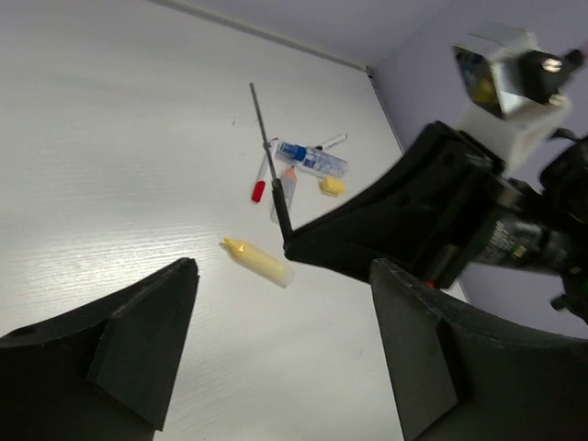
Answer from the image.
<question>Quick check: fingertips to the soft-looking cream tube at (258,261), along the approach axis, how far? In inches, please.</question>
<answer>6.2 inches</answer>
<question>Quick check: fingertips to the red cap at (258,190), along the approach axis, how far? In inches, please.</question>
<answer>10.1 inches</answer>
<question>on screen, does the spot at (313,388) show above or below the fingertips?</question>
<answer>Below</answer>
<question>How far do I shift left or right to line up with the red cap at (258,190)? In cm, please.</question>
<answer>4.4 centimeters left</answer>
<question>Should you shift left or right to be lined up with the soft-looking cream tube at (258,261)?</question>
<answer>Left</answer>
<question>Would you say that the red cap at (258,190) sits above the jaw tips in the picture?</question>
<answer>Yes</answer>
